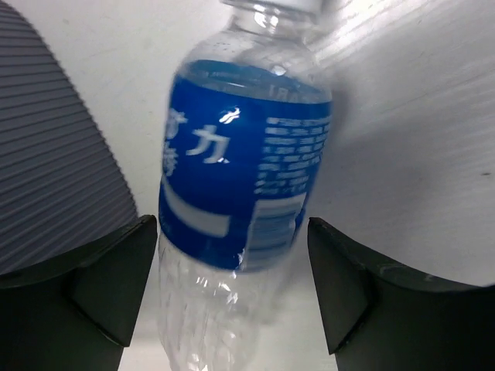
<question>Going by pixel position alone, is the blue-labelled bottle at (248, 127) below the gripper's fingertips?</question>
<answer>no</answer>
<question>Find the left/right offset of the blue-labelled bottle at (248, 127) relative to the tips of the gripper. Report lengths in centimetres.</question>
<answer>right 0.8</answer>
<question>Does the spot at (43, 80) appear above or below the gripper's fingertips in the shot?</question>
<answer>above</answer>
